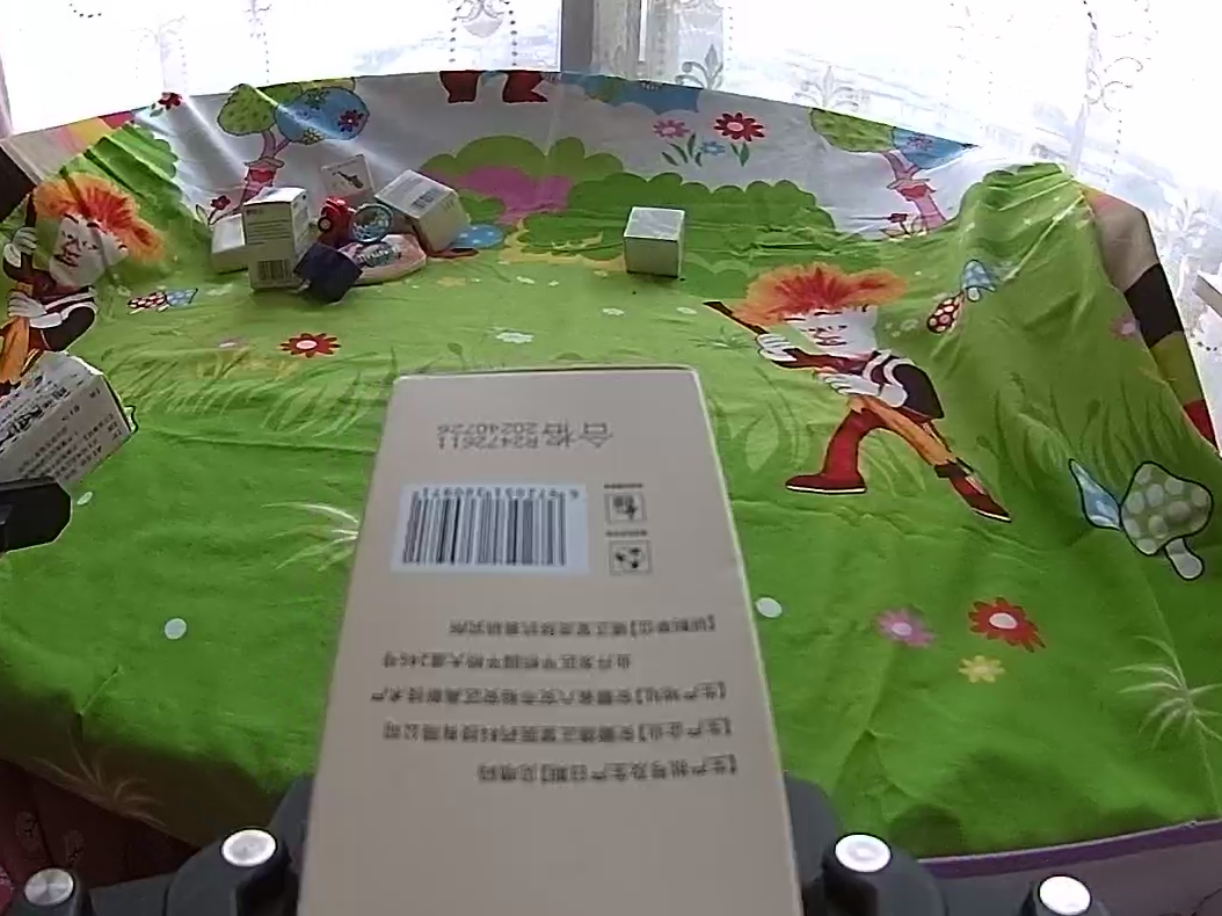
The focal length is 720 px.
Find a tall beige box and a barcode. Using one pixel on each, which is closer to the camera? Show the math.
Tall beige box: pixel (551, 849), depth ≈ 6.6 cm
Barcode: pixel (462, 530), depth ≈ 9.1 cm
Depths: 6.6 < 9.1
Closer: tall beige box
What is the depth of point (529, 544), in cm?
9.0
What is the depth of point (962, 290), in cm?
39.0
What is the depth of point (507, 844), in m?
0.066
